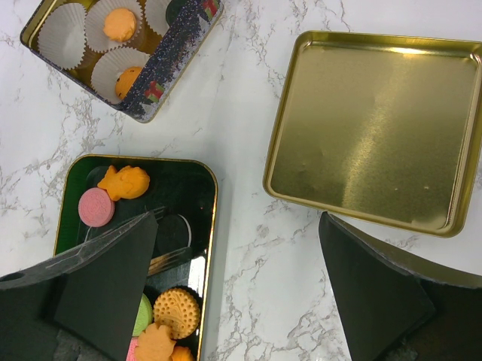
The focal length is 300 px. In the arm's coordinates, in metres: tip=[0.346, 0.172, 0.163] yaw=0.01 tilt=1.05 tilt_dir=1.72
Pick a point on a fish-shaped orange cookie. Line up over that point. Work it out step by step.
Fish-shaped orange cookie: at (128, 183)
Spot straight below the gripper: (273, 227)
Offset right in the picture ~ -0.151 m
Offset up in the picture ~ 0.047 m
Picture right, in the arm's axes = (cos(yaw), sin(yaw)) = (cos(0.01), sin(0.01)) = (1.000, 0.010)
Picture up, in the arm's axes = (-sin(yaw), cos(yaw)) = (-0.010, 1.000)
Move = offset right * picture right + offset up * picture up = -0.151 * (1.000, 0.010) + 0.047 * (-0.010, 1.000) = (-0.151, 0.045) m
Target = tip + move = (0.346, 0.172) + (-0.151, 0.045) = (0.195, 0.217) m
Length of the move = sqrt((-0.151)**2 + 0.045**2) = 0.158 m
Lined up already (within 0.02 m)? 0.158 >= 0.02, so no
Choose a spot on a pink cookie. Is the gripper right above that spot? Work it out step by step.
Pink cookie: at (96, 206)
Spot straight below the gripper: (273, 227)
Offset right in the picture ~ -0.199 m
Offset up in the picture ~ 0.025 m
Picture right, in the arm's axes = (cos(yaw), sin(yaw)) = (cos(0.01), sin(0.01)) = (1.000, 0.010)
Picture up, in the arm's axes = (-sin(yaw), cos(yaw)) = (-0.010, 1.000)
Move = offset right * picture right + offset up * picture up = -0.199 * (1.000, 0.010) + 0.025 * (-0.010, 1.000) = (-0.199, 0.023) m
Target = tip + move = (0.346, 0.172) + (-0.199, 0.023) = (0.147, 0.195) m
Length of the move = sqrt((-0.199)**2 + 0.023**2) = 0.200 m
Lined up (within 0.02 m)? 0.200 >= 0.02, so no
